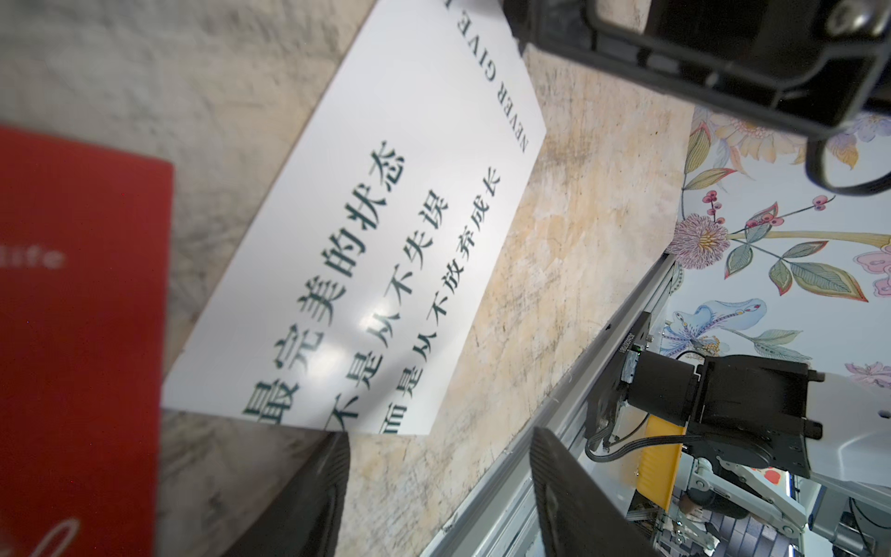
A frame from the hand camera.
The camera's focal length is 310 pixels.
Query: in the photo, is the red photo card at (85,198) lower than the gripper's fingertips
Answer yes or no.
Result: No.
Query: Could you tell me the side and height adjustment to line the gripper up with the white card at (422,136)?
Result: Approximately 0.2 in to the left and 3.1 in up.
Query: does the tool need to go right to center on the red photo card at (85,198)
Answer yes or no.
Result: No
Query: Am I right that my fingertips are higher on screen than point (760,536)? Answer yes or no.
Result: Yes.
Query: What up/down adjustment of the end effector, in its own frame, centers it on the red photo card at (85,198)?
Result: Roughly 2.9 in up.
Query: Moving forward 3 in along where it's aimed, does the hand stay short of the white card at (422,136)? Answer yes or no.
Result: No
